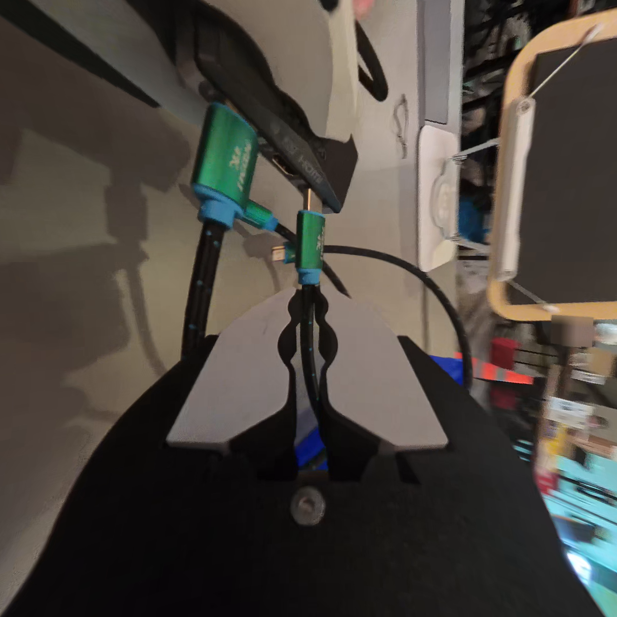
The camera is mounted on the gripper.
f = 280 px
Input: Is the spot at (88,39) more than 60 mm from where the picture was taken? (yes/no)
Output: Yes
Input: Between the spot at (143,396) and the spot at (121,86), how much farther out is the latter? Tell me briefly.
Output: 24 mm more distance.
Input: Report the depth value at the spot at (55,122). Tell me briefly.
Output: 147 mm.
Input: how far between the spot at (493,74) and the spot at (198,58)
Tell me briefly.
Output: About 3037 mm.
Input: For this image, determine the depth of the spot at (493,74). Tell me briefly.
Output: Depth: 2145 mm.
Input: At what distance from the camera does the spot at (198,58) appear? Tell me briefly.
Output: The spot at (198,58) sits about 74 mm away.
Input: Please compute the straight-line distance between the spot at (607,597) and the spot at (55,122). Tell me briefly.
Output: Around 7367 mm, point to point.
